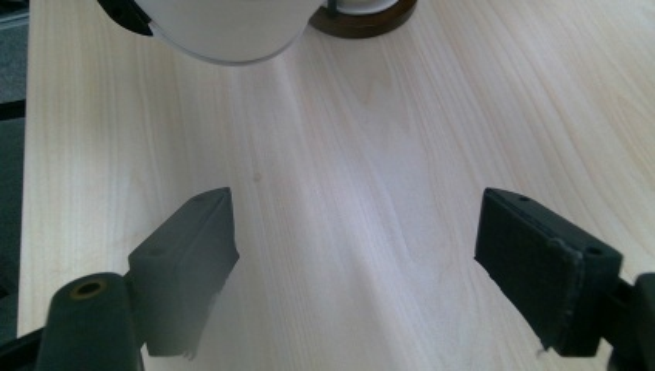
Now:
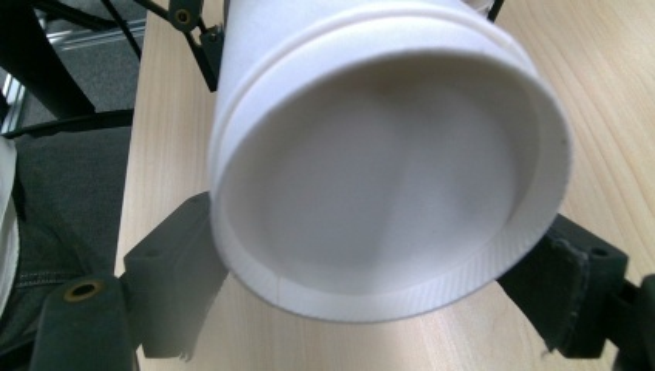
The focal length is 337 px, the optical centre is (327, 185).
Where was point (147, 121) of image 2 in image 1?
[44, 103]
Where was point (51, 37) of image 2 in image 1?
out of view
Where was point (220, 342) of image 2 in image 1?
hidden
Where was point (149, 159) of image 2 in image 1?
[51, 147]
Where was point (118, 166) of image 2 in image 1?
[22, 160]
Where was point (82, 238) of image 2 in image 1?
out of view
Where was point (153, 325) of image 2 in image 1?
on the gripper
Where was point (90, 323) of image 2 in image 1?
on the gripper
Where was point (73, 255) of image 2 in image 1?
out of view
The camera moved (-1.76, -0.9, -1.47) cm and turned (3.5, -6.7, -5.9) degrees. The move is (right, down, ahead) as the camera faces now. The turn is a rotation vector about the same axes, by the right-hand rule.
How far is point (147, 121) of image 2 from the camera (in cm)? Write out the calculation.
Same point in image 1: (44, 103)
Lens distortion: small
With the camera's turn undone = (44, 103) rotated by (-3.5, 6.7, 5.9) degrees = (116, 106)
Shift in x = 116 - 147 = -31 px
Pixels from centre = 116 - 327 = -211 px
Depth = (focal length * move right - pixels from centre * move ahead) / shift = (337 * (-1.76) - (-211) * (-1.47)) / (-31) = (-593.12 - 310.17) / (-31) = -903.29 / (-31) = 29.1 cm
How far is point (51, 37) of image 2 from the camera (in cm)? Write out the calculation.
Same point in image 1: out of view, so can't triangulate
Depth by eye: about 128.1 cm
